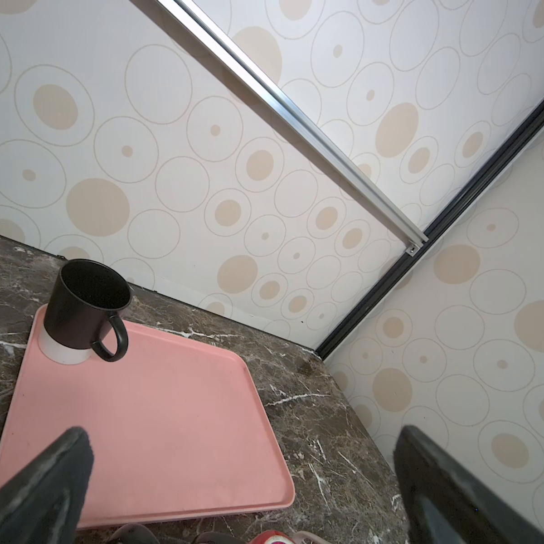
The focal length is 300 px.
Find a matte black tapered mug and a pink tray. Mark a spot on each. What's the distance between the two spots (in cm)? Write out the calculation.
Matte black tapered mug: at (91, 293), depth: about 41.2 cm
Pink tray: at (170, 412), depth: about 42.7 cm
Offset in the image plane: about 18.8 cm
Depth offset = 42.7 - 41.2 = 1.5 cm
Total distance = sqrt(offset in the image plane^2 + depth offset^2) = sqrt(18.8^2 + 1.5^2) = 18.9 cm
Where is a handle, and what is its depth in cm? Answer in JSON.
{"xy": [115, 320], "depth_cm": 36.3}
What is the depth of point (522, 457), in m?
0.594
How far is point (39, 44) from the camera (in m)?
0.415
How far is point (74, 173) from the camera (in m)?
0.513
